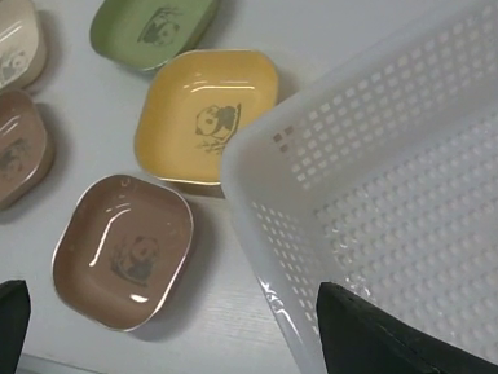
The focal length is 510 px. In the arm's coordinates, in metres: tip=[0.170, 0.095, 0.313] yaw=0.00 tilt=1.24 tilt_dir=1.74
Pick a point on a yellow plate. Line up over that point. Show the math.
Yellow plate: pixel (206, 93)
Going straight down, the gripper lands at: (349, 363)
Offset right in the picture ≈ -0.120 m
Offset up in the picture ≈ 0.279 m
Picture right, in the arm's axes = (cos(yaw), sin(yaw)) = (cos(0.00), sin(0.00)) = (1.000, 0.000)
Picture up, in the arm's axes = (-sin(yaw), cos(yaw)) = (0.000, 1.000)
Move = offset right × picture right + offset up × picture up = -0.120 × (1.000, 0.000) + 0.279 × (0.000, 1.000) = (-0.120, 0.279) m
Target = tip + move = (0.170, 0.095) + (-0.120, 0.279) = (0.050, 0.374) m
Distance to move = √((-0.120)² + 0.279²) = 0.304 m
Lined up to begin with (within 0.02 m)? 0.304 ≥ 0.02, so no
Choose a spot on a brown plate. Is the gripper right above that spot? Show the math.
Brown plate: pixel (122, 251)
Going straight down, the gripper lands at: (349, 363)
Offset right in the picture ≈ -0.217 m
Offset up in the picture ≈ 0.118 m
Picture right, in the arm's axes = (cos(yaw), sin(yaw)) = (cos(0.00), sin(0.00)) = (1.000, 0.000)
Picture up, in the arm's axes = (-sin(yaw), cos(yaw)) = (0.000, 1.000)
Move = offset right × picture right + offset up × picture up = -0.217 × (1.000, 0.000) + 0.118 × (0.000, 1.000) = (-0.217, 0.118) m
Target = tip + move = (0.170, 0.095) + (-0.217, 0.118) = (-0.047, 0.213) m
Distance to move = √((-0.217)² + 0.118²) = 0.247 m
Lined up (within 0.02 m)? 0.247 ≥ 0.02, so no
